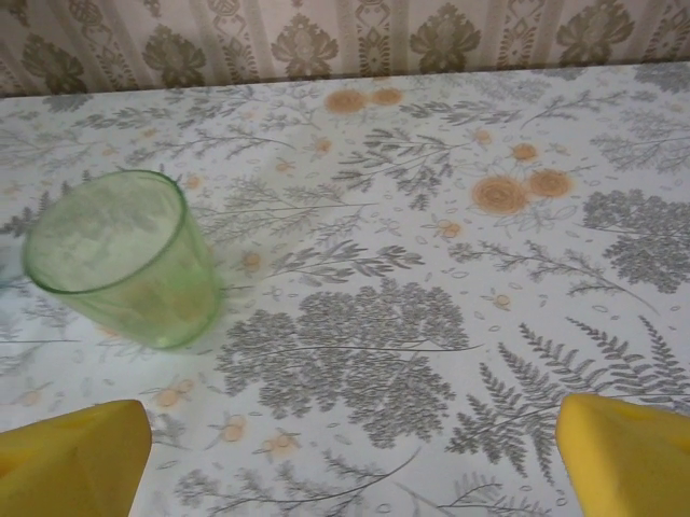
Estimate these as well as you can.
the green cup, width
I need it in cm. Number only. 10.7
